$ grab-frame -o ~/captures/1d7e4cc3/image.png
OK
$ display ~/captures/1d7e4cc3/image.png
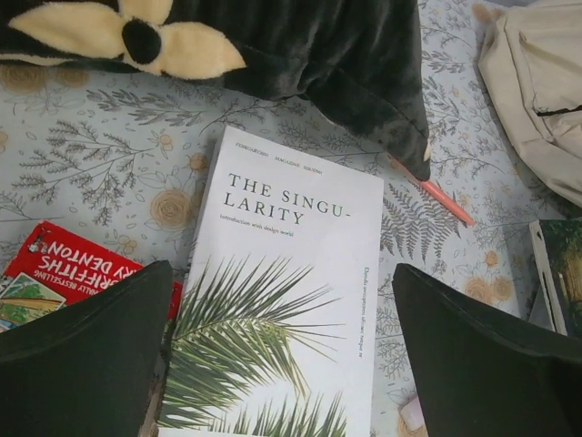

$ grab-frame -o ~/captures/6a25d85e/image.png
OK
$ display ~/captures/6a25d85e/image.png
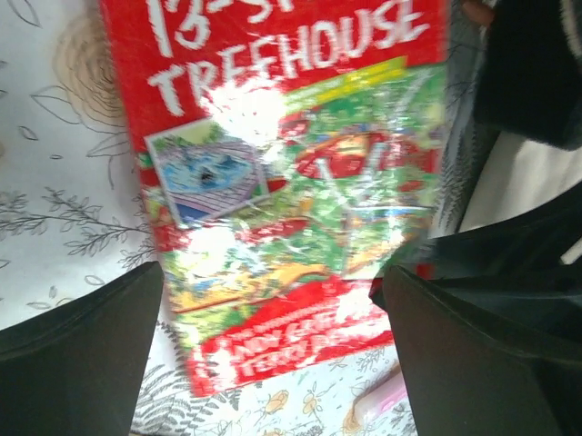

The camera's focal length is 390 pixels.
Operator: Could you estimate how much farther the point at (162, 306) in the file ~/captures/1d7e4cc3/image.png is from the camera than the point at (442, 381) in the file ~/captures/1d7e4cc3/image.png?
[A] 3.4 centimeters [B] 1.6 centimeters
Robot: [A]
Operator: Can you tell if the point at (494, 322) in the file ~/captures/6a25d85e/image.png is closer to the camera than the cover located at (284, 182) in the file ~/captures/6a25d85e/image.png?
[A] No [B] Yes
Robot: [B]
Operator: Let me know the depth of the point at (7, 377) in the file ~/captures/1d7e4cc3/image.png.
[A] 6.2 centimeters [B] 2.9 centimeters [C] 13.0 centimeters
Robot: [A]
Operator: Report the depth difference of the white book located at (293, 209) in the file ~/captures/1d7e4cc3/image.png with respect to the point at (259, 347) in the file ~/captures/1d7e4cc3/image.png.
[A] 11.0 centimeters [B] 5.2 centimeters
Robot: [B]
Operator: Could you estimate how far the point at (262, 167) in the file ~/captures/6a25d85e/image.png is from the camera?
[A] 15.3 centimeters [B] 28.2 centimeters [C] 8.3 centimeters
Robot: [A]
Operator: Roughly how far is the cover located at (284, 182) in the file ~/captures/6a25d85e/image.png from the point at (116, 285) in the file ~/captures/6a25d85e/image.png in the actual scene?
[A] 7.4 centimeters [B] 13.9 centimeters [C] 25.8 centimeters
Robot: [A]
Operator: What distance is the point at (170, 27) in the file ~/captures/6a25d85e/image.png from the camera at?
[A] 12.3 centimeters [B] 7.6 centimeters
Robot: [A]
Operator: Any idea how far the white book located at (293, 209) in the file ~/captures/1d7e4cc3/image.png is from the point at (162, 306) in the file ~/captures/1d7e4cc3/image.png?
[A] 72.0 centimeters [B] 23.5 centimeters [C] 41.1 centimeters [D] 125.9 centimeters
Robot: [B]
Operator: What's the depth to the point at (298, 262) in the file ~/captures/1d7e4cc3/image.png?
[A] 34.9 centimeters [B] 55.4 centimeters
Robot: [A]
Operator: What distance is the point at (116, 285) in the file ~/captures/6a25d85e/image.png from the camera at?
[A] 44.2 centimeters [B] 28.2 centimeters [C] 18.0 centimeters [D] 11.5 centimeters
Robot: [D]
